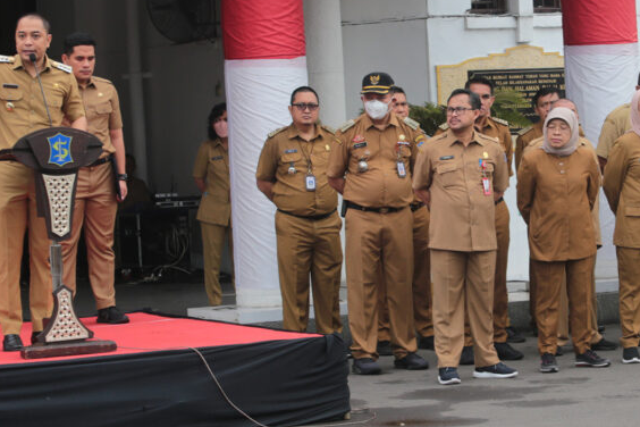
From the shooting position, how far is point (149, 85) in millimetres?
16649

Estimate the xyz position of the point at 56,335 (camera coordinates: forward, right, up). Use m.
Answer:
(6.59, -1.29, -0.60)

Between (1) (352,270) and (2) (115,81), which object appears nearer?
(1) (352,270)

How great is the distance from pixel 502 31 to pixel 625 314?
6149 mm

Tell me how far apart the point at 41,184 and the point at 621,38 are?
5.65 m

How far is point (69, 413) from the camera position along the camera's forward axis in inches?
246

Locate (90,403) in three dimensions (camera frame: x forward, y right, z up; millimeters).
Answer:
(6277, -1067, -882)

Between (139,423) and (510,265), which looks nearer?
(139,423)

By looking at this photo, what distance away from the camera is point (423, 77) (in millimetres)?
13730

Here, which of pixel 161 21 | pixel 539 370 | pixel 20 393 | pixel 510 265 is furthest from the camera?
pixel 161 21

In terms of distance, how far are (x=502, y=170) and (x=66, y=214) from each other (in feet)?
9.27

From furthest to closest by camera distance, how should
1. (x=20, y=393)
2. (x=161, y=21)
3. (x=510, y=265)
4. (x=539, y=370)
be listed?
(x=161, y=21) > (x=510, y=265) > (x=539, y=370) > (x=20, y=393)

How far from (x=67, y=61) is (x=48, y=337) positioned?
205 centimetres

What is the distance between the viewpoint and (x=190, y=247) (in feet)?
51.4

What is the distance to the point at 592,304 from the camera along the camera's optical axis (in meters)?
8.48

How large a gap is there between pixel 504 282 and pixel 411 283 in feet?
2.62

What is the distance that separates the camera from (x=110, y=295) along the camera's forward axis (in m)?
8.17

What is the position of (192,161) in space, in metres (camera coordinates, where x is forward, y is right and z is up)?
(16.05, -1.52, 0.62)

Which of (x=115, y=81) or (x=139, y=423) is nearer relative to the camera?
(x=139, y=423)

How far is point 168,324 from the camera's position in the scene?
311 inches

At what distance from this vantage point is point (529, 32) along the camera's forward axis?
1409cm

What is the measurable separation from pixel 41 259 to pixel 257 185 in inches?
94.2

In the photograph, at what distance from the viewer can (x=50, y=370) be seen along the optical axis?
6.17 m
